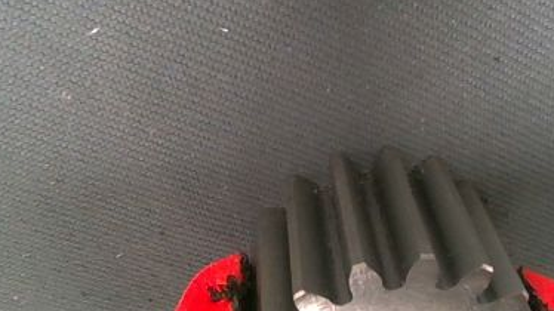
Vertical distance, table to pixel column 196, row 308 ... 2.0 centimetres.
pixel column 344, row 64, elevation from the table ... 0.0 centimetres.
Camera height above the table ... 7.5 centimetres.
